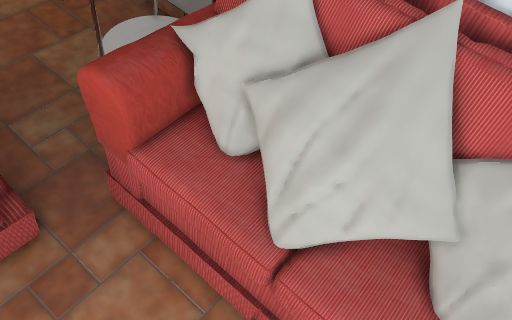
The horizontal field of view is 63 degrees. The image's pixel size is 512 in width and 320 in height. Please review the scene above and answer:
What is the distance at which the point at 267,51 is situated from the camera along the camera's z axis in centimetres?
103.8

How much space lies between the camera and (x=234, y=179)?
1095 millimetres

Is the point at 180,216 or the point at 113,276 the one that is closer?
the point at 180,216

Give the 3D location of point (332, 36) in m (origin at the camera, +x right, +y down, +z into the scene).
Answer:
(0.187, -0.302, 1.030)

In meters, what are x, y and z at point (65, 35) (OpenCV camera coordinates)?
(-0.882, -0.577, 1.952)

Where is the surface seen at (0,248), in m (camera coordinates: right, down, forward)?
(-0.761, 0.264, 1.256)

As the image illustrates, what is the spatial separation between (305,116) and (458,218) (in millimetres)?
398

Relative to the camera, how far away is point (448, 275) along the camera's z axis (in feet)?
3.005

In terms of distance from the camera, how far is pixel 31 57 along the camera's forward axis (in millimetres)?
1837

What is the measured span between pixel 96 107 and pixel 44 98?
0.752 m

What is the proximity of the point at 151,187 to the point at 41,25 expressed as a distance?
1307 millimetres

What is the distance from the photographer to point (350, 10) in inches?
39.14

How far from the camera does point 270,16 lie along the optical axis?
3.388 ft

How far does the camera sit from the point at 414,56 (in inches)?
35.99

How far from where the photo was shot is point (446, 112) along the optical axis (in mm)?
901

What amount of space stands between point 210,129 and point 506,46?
2.477 ft

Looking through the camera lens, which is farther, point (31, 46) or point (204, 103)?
point (31, 46)

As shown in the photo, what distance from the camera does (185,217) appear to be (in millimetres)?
1103

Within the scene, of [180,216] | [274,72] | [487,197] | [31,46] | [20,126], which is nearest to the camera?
[487,197]

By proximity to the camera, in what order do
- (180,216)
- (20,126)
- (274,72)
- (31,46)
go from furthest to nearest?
(31,46), (20,126), (180,216), (274,72)

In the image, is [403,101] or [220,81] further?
[220,81]

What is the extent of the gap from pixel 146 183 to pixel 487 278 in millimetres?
841

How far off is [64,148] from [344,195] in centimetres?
111.9
